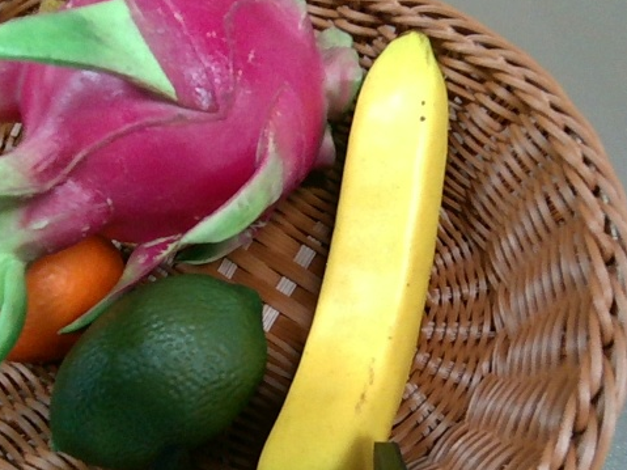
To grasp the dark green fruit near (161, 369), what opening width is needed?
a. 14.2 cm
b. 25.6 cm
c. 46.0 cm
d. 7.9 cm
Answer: d. 7.9 cm
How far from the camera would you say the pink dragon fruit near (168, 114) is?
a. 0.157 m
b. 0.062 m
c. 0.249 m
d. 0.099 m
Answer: a. 0.157 m
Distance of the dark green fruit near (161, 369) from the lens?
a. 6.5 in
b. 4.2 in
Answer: a. 6.5 in
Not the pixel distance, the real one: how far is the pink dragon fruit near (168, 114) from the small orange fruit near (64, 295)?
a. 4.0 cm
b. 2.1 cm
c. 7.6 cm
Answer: c. 7.6 cm
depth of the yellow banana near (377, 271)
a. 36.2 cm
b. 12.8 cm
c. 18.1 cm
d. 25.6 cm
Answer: c. 18.1 cm
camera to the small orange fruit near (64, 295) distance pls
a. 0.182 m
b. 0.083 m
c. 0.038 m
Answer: a. 0.182 m
